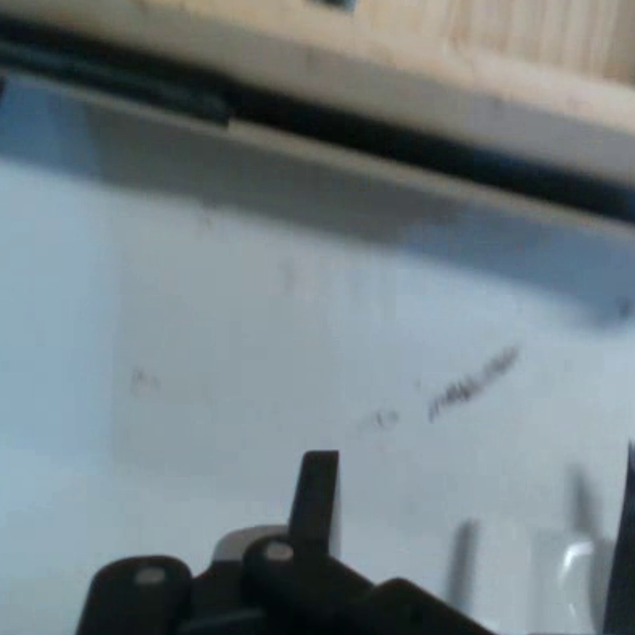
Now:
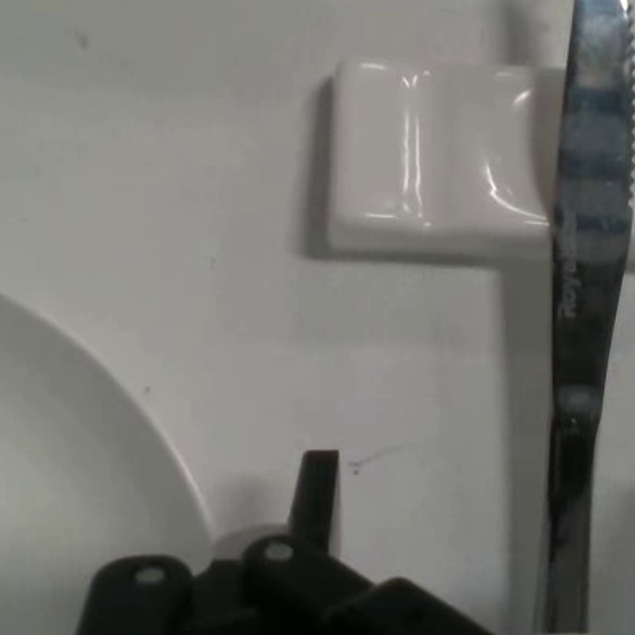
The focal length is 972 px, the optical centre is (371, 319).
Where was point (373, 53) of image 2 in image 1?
[495, 511]
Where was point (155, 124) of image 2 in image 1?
[361, 545]
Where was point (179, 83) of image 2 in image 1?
[378, 520]
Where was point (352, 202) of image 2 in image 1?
[479, 615]
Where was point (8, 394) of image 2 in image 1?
out of view
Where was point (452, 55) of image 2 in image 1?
[543, 516]
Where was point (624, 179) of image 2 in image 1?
out of view
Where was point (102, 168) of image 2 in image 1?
hidden
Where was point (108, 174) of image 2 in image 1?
hidden
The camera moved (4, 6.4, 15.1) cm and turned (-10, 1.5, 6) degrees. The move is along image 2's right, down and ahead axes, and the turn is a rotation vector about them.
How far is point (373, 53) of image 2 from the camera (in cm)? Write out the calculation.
Match in image 1: (495, 511)
Lens distortion: small
With the camera's turn undone = (495, 511) rotated by (10, -1.5, -6) degrees = (477, 327)
Shift in y = 327 - 53 = 274 px
Pixels from centre = 327 - 319 = 8 px
Depth = (focal length * move down - pixels from centre * move ahead) / shift = (972 * 6.4 - 8 * 15.1) / 274 = (6220.8 - 120.8) / 274 = 6100 / 274 = 22.3 cm
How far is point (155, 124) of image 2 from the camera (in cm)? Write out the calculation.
Match in image 1: (361, 545)
Lens distortion: small
With the camera's turn undone = (361, 545) rotated by (10, -1.5, -6) degrees = (350, 373)
Shift in y = 373 - 124 = 249 px
Pixels from centre = 373 - 319 = 54 px
Depth = (focal length * move down - pixels from centre * move ahead) / shift = (972 * 6.4 - 54 * 15.1) / 249 = (6220.8 - 815.4) / 249 = 5405.4 / 249 = 21.7 cm
